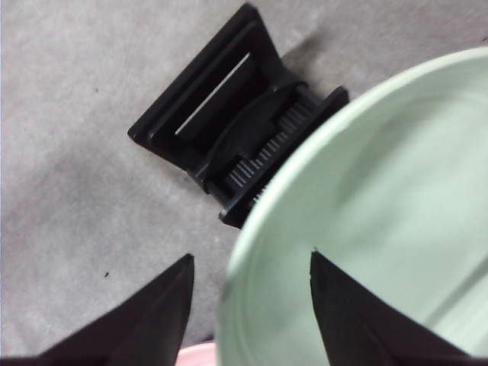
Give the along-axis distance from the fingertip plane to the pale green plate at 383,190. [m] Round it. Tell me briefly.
It's 0.04m.
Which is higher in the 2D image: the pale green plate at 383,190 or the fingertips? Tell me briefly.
The pale green plate at 383,190 is higher in the 2D image.
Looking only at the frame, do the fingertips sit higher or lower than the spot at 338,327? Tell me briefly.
In the frame, the fingertips appear higher than the spot at 338,327.
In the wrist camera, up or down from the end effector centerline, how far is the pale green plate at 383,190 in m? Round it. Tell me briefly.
0.01m up in the tool frame.
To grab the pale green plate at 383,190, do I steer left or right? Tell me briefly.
Right, judging by the image.
